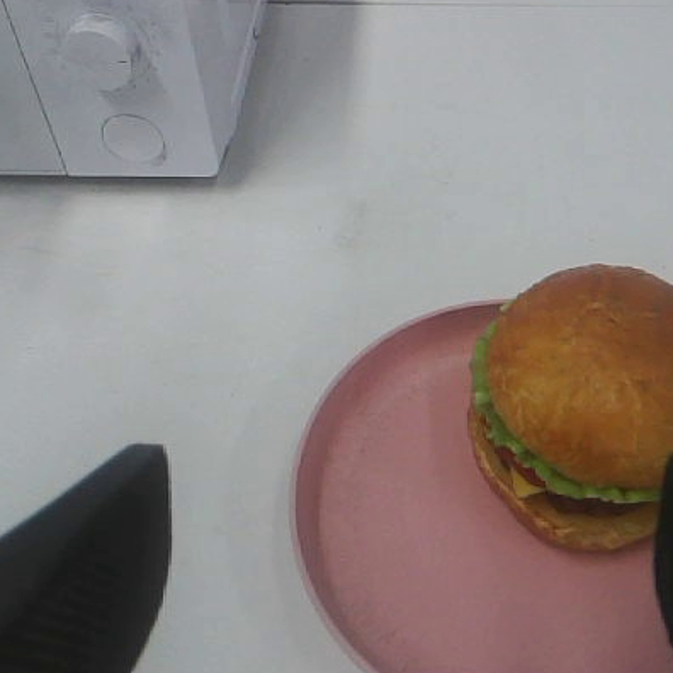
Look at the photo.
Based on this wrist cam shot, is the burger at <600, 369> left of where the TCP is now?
No
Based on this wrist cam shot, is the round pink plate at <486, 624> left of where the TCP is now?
No
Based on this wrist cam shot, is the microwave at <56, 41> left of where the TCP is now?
Yes
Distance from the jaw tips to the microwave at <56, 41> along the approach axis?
Approximately 37.4 centimetres
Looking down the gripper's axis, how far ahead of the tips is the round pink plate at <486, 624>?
Approximately 17.2 centimetres
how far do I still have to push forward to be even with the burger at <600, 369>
Approximately 18.6 centimetres
